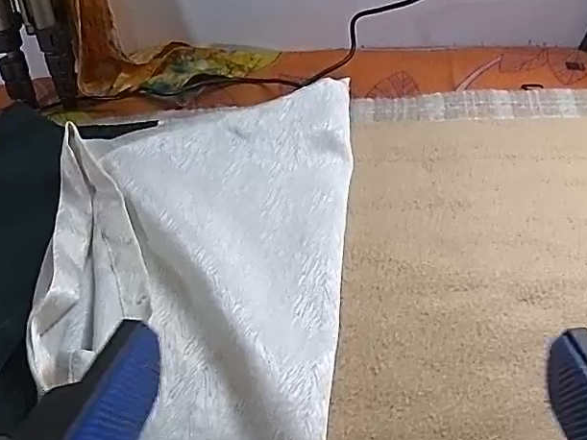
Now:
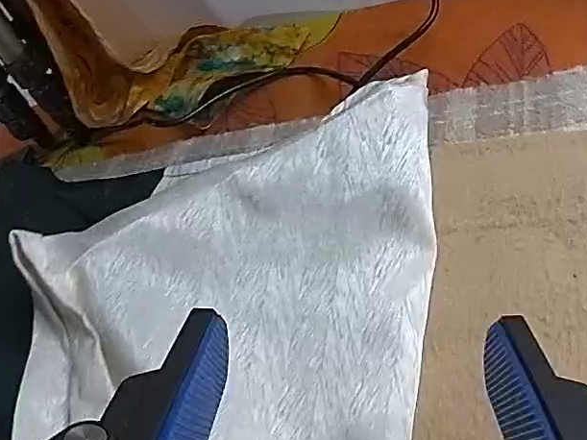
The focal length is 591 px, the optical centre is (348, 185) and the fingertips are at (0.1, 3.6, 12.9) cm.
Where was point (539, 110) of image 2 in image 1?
[412, 112]
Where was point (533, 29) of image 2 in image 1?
[410, 74]
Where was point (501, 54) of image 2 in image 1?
[389, 85]
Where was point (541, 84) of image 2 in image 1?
[414, 99]
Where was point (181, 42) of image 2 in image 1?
[163, 50]
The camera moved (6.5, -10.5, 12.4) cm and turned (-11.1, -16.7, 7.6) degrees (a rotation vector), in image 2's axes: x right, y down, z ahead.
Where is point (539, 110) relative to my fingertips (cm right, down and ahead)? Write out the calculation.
In image 1: (412, 112)
Lens distortion: small
Corrected for the turn = (412, 112) rotated by (11.1, 16.7, -7.6) degrees = (585, -41)
Disparity in y = -41 − 110 = -151 px
Pixels from centre = -41 − 185 = -226 px
Depth = (focal length × move down − pixels from centre × move ahead) ÷ disparity = (591 × (-10.5) − (-226) × 12.4) ÷ (-151) = (-6205.5 − (-2802.4)) ÷ (-151) = -3403.1 ÷ (-151) = 22.5 cm
Right of the camera ≈ 7.6 cm
Down from the camera ≈ -3.0 cm
From the fingertips = (right, down, depth) − fingertips = (7.6, -3.0, 22.5) − (0.1, 3.6, 12.9) = (7.5, -6.6, 9.6) cm
Between the fingers? no
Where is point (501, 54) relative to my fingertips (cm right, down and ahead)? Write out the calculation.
In image 1: (389, 85)
Lens distortion: small
Corrected for the turn = (389, 85) rotated by (11.1, 16.7, -7.6) degrees = (555, -67)
Disparity in y = -67 − 54 = -121 px
Pixels from centre = -67 − 185 = -252 px
Depth = (focal length × move down − pixels from centre × move ahead) ÷ disparity = (591 × (-10.5) − (-252) × 12.4) ÷ (-121) = (-6205.5 − (-3124.8)) ÷ (-121) = -3080.7 ÷ (-121) = 25.5 cm
Right of the camera ≈ 6.9 cm
Down from the camera ≈ -5.9 cm
From the fingertips = (right, down, depth) − fingertips = (6.9, -5.9, 25.5) − (0.1, 3.6, 12.9) = (6.8, -9.5, 12.6) cm
Between the fingers? no
